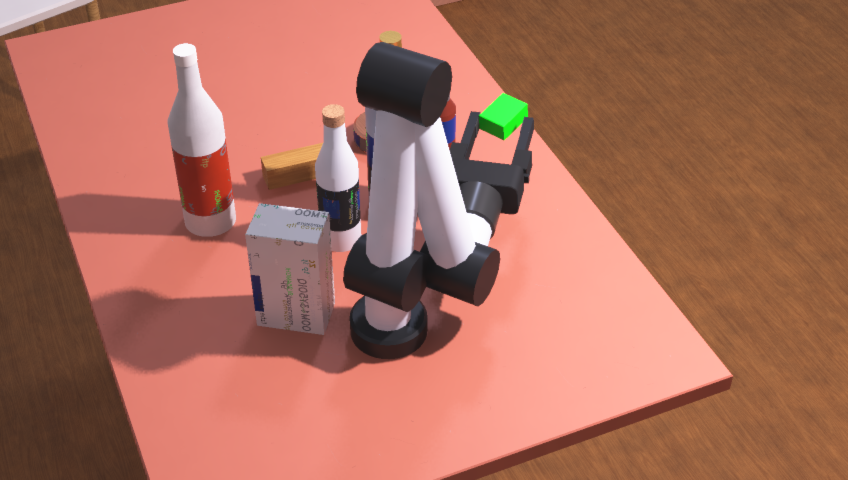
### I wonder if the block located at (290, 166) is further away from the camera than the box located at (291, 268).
Yes

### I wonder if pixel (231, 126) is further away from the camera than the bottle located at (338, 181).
Yes

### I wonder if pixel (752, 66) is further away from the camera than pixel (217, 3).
Yes

